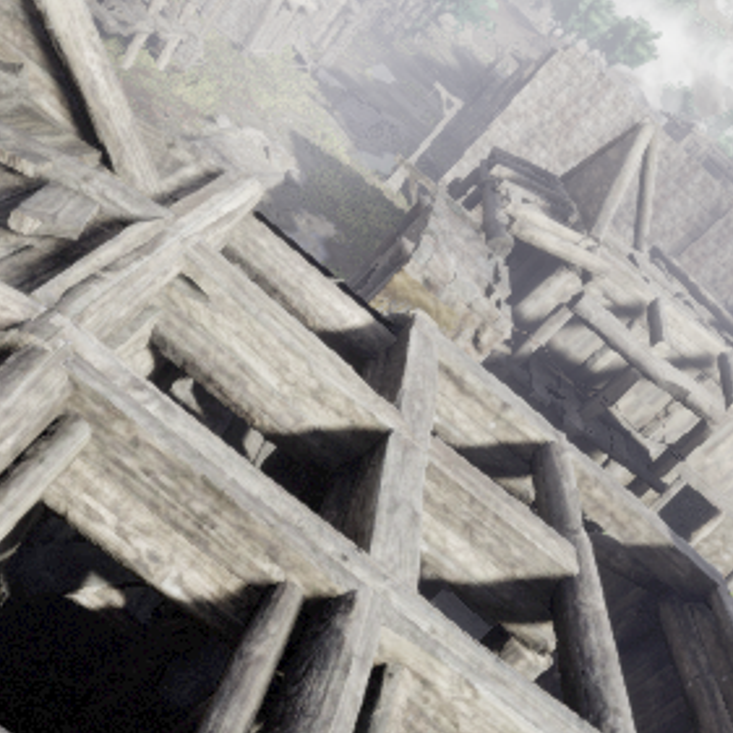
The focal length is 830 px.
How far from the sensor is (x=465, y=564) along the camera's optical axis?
22.9ft

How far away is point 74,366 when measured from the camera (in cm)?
438

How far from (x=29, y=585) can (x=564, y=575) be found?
452cm

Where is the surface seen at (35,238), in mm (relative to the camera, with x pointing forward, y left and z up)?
(5520, 2229, 859)

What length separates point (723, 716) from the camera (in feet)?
26.6

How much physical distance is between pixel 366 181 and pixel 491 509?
30.8 metres

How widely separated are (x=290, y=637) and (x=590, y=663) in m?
2.49

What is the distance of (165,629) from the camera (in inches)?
298

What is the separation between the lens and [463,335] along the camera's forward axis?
14255 mm

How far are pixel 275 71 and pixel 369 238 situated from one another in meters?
13.8

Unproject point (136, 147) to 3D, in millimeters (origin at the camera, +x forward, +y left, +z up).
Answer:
(7267, 2027, 1925)

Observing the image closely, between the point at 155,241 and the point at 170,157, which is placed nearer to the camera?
the point at 155,241

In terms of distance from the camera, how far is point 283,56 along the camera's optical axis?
43.4 meters

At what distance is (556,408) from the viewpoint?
2037 cm

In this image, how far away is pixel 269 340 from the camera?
645 cm

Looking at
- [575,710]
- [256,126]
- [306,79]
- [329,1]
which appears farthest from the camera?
[329,1]

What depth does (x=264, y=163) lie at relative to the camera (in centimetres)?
2853

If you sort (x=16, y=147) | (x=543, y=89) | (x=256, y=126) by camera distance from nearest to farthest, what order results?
(x=16, y=147), (x=256, y=126), (x=543, y=89)

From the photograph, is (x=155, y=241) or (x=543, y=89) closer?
(x=155, y=241)

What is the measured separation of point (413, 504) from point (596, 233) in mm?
17279

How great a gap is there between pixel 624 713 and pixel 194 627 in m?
3.78

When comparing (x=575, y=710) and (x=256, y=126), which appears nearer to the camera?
(x=575, y=710)

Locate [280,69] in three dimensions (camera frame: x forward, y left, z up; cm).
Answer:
(4060, 427, 1449)
